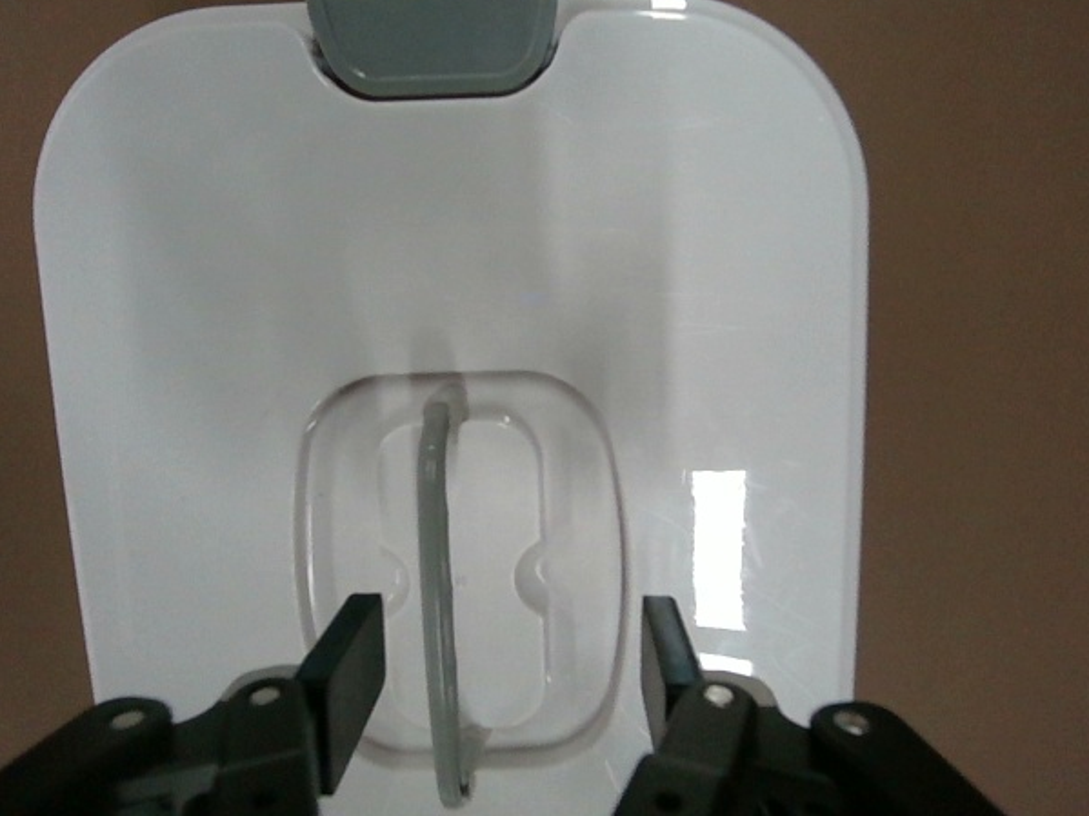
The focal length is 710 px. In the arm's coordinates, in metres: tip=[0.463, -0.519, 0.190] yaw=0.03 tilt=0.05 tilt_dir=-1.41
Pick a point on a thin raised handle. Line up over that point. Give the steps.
Thin raised handle: at (442, 564)
Where the gripper would land: (519, 571)
Gap right in the picture ≈ -0.022 m
Gap up in the picture ≈ 0.007 m
Picture right, in the arm's axes = (cos(yaw), sin(yaw)) = (cos(0.03), sin(0.03)) = (1.000, 0.030)
Picture up, in the arm's axes = (-sin(yaw), cos(yaw)) = (-0.030, 1.000)
Move = gap right * picture right + gap up * picture up = -0.022 * (1.000, 0.030) + 0.007 * (-0.030, 1.000) = (-0.022, 0.006) m
Target = tip + move = (0.463, -0.519) + (-0.022, 0.006) = (0.441, -0.513) m
Distance to move = sqrt((-0.022)^2 + 0.006^2) = 0.023 m
Lined up before moving (within 0.02 m)? 0.023 >= 0.02, so no
